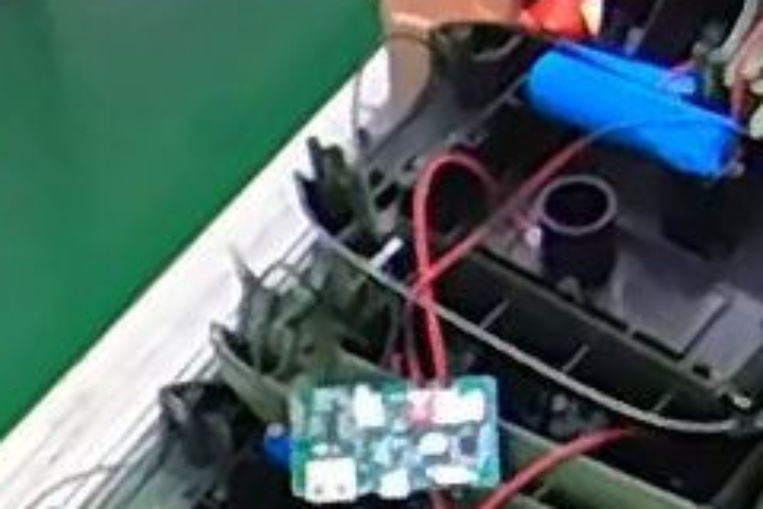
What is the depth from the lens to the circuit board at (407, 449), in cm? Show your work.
Opposite edges: (288, 446), (500, 433)
Real span across the view ≈ 5.6 cm
Span in pixels = √((500 − 288)² + (446 − 433)²) = 212 px
Focal length ≈ 1840 px
Depth = focal length × real span / span in pixels = 1840 × 5.6 / 212 = 48.6 cm
